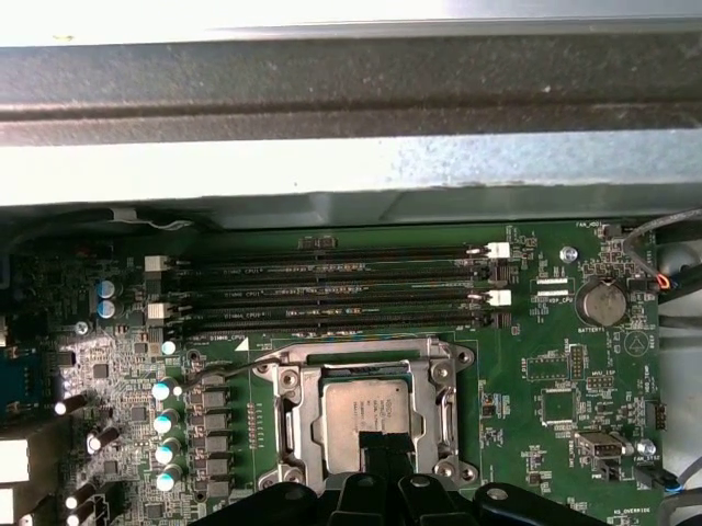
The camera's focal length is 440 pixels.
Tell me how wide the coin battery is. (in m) Probably around 0.024 m.
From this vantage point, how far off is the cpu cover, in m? It's 0.195 m away.
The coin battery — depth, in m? That's 0.200 m.
